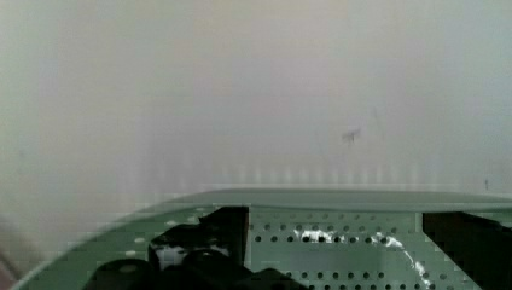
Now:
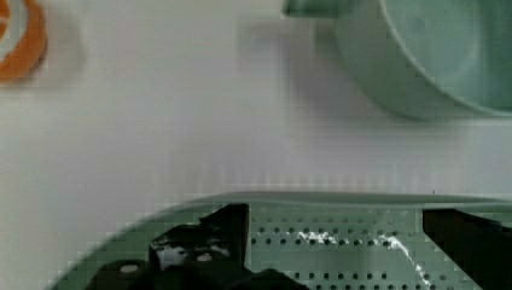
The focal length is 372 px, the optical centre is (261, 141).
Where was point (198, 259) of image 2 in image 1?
on the gripper
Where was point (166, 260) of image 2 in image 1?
on the gripper
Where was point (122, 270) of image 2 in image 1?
on the gripper
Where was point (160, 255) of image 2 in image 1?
on the gripper
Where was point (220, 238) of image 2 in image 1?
on the gripper
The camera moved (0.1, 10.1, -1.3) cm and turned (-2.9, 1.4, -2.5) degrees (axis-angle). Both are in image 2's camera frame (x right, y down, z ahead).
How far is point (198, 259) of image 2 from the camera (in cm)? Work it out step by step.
In image 1: it moves with the camera, so can't triangulate
Depth by eye: about 10.2 cm
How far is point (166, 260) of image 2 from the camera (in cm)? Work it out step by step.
In image 1: it moves with the camera, so can't triangulate
Depth by eye: about 10.5 cm
